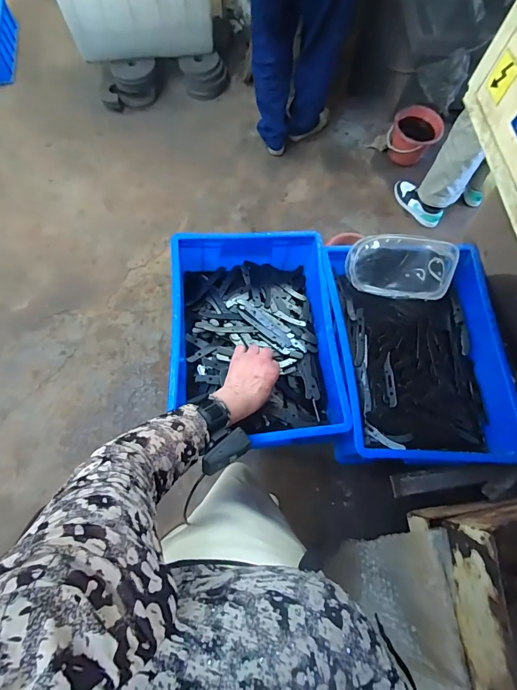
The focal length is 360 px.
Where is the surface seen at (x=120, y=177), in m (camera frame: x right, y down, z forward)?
(-0.633, -0.767, 1.661)

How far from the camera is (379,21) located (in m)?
1.69

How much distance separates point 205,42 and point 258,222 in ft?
3.02

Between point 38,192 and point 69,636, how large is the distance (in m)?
1.83

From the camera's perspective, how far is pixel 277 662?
22.5cm

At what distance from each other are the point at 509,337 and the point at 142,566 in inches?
28.44

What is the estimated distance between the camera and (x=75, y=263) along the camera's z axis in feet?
5.11

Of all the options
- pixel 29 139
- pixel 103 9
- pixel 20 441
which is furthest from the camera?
pixel 29 139

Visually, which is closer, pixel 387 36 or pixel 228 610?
pixel 228 610

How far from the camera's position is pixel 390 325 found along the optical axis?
731 mm

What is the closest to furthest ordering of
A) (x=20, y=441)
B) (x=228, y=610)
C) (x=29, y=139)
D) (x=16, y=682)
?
(x=16, y=682) → (x=228, y=610) → (x=20, y=441) → (x=29, y=139)

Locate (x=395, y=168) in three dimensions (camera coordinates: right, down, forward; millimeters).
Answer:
(651, -843, 1732)

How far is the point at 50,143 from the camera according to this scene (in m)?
1.69

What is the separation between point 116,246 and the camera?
158.5 centimetres

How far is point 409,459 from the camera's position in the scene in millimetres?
619

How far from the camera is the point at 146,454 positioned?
0.38 m

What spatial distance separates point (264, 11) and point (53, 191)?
1.08 m

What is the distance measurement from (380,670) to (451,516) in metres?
0.40

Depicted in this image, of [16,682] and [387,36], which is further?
[387,36]

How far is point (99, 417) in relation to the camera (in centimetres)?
132.1

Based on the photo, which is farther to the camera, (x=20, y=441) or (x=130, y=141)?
(x=130, y=141)

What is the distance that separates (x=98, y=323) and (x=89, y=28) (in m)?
1.27

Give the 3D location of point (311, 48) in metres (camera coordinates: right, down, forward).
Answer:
(0.199, -1.119, 1.372)
